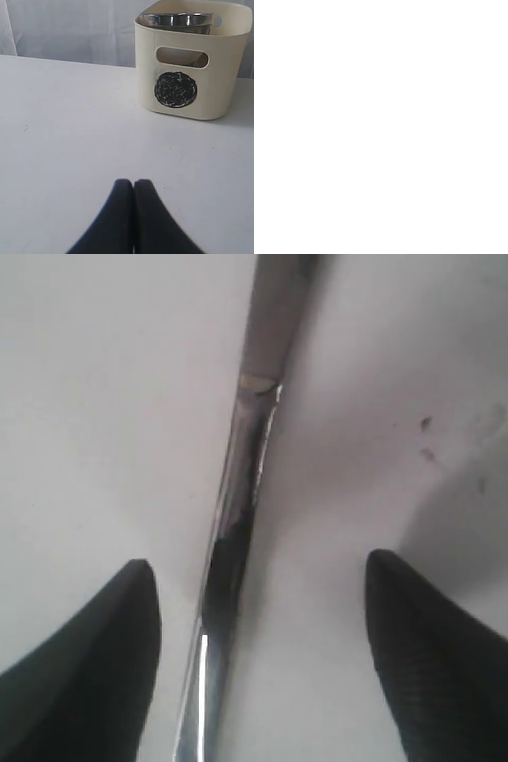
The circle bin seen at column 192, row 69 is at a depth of 54.6 cm.
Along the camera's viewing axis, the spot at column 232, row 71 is 56.3 cm out.
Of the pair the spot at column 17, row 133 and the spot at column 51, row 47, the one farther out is the spot at column 51, row 47.
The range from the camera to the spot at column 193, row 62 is 57.6 cm.
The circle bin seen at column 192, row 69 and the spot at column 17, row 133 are 30.2 cm apart.
